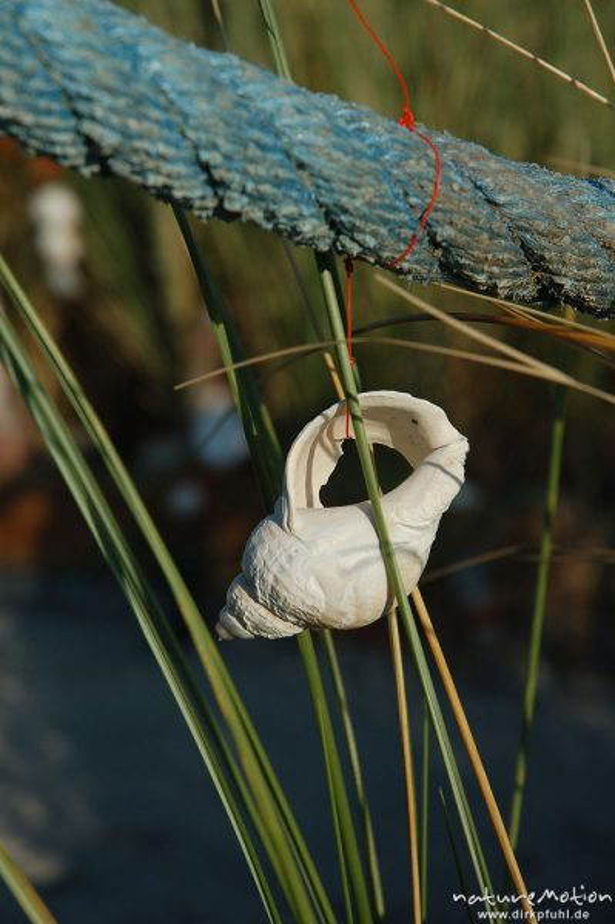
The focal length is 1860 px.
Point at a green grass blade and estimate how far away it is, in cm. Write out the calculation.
Pixel: (399, 585)
Edges: (321, 257), (483, 886)
Size in pixels = √((483 - 321)² + (886 - 257)²) = 650 px
Actual size ≈ 14.2 cm
Depth = focal length × actual size / size in pixels = 1860 × 14.2 / 650 = 40.6 cm
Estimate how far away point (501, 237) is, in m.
0.40
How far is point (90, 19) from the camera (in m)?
0.35
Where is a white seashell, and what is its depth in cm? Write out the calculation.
Pixel: (346, 539)
Edges: (247, 638), (441, 410)
Size in pixels = √((441 - 247)² + (638 - 410)²) = 299 px
Actual size ≈ 6.7 cm
Depth = focal length × actual size / size in pixels = 1860 × 6.7 / 299 = 41.7 cm
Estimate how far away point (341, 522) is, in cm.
41.4
